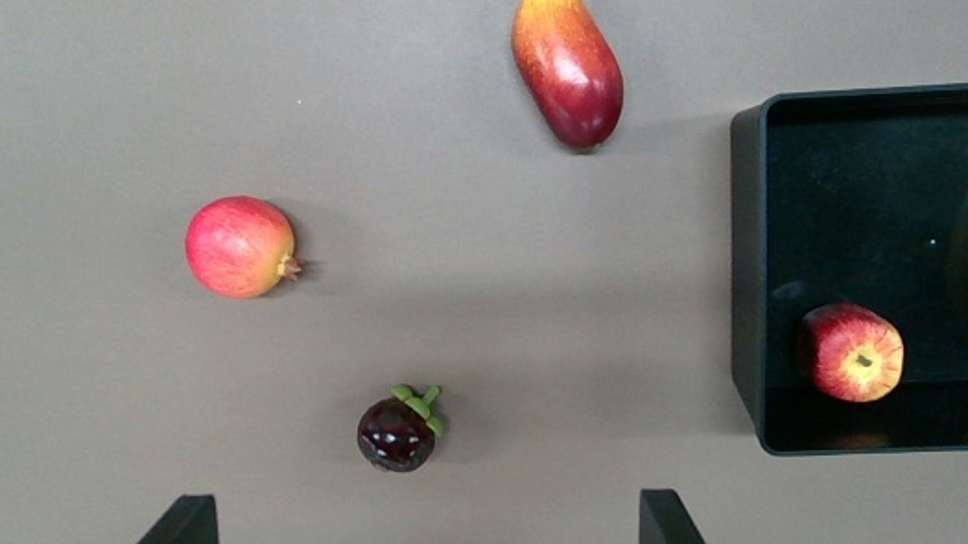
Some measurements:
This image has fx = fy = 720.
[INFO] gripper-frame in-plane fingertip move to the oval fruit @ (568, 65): 7.1 cm right and 15.1 cm up
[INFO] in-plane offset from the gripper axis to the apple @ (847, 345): 27.0 cm right and 4.3 cm down
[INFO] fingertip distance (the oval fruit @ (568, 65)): 37.4 cm
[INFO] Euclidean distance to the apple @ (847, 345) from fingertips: 43.3 cm
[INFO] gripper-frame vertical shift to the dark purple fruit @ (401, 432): 11.9 cm down
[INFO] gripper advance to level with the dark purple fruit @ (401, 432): 37.2 cm
